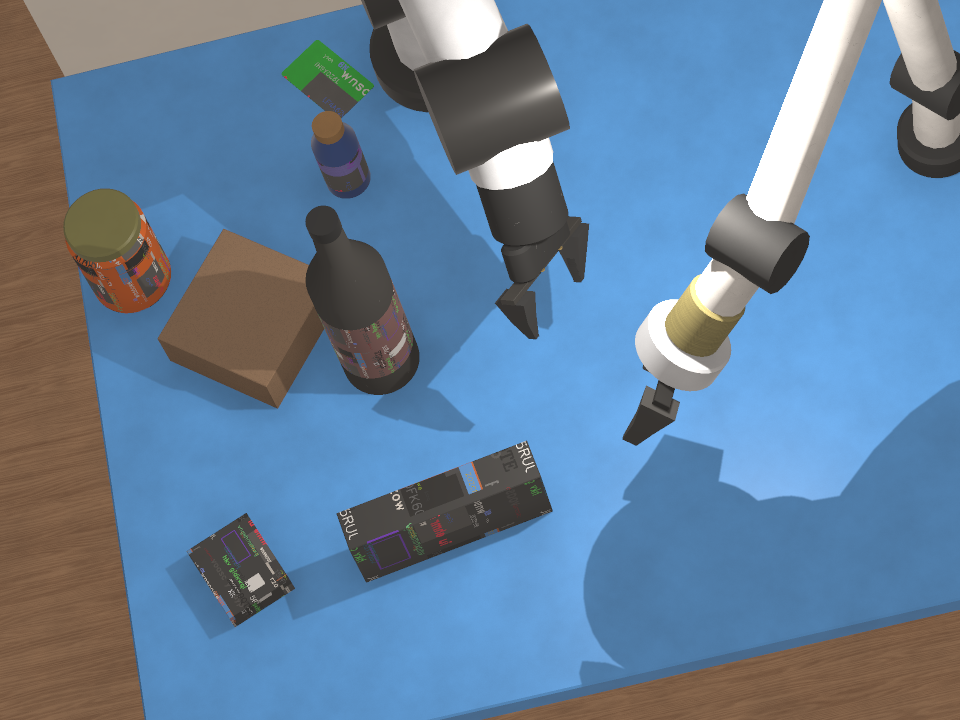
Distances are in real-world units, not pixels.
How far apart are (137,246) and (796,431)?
658mm

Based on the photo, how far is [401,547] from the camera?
2852 millimetres

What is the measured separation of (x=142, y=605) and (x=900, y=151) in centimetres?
85.5

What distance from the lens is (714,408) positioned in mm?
2918

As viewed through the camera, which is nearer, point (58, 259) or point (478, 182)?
point (478, 182)

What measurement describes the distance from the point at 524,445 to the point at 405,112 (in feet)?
1.444

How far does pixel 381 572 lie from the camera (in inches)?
113.67

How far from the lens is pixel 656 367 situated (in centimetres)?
259.9

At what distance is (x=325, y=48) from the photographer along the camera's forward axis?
314.6 cm

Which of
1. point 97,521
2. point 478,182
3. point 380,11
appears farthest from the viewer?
point 97,521

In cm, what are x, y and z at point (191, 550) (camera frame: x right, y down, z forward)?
(-27.4, 18.1, 290.9)

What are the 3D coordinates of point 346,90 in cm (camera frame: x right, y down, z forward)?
(-13.6, -27.5, 312.2)

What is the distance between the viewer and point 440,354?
2.984 m

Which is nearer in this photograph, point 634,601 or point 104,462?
point 634,601

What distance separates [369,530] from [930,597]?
20.43 inches

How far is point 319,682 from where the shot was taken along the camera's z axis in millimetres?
2863

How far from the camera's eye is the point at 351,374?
2950 mm
